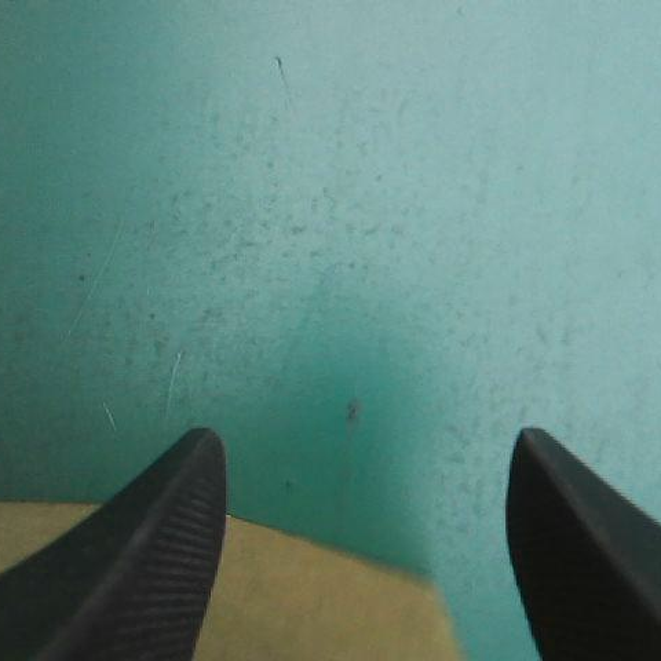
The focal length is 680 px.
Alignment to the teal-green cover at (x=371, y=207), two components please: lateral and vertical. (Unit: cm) right 0.4cm, up 1.1cm
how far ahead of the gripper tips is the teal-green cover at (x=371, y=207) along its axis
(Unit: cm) ~16.6cm
